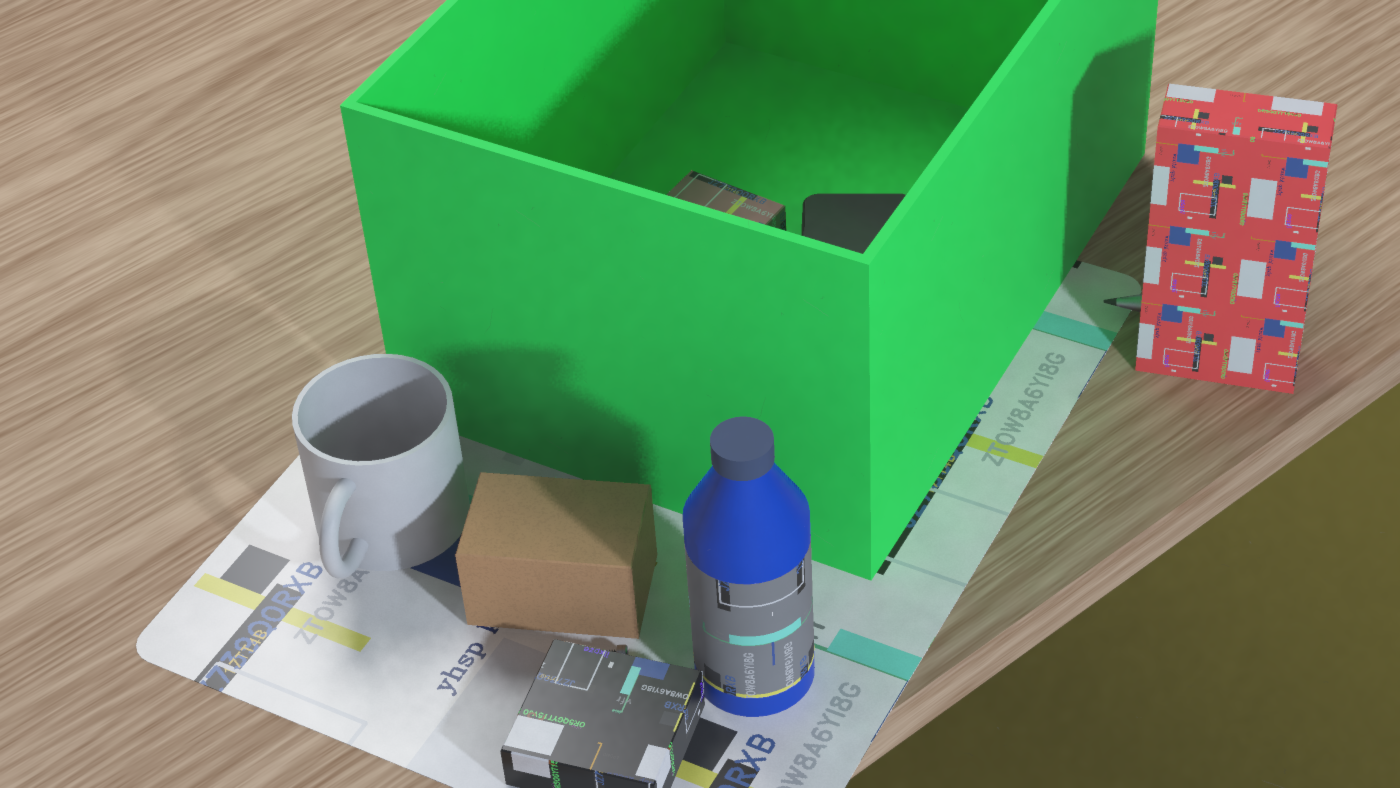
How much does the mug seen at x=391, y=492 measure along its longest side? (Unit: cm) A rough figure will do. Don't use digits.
Twelve centimetres
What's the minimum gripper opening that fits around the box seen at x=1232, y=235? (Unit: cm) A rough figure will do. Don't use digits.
Nine centimetres
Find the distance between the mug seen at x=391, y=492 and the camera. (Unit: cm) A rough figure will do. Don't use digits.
One hundred thirty-two centimetres
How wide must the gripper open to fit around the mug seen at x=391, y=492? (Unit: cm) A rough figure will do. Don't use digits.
Eight centimetres
